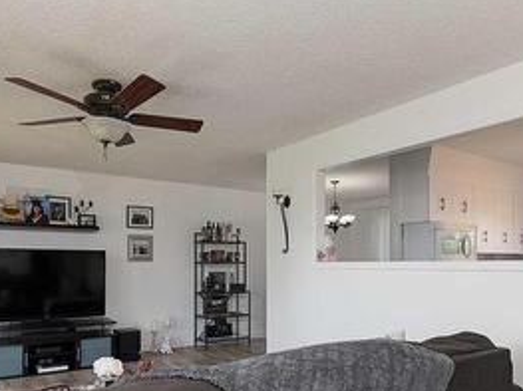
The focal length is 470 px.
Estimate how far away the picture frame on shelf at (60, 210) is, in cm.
539.1
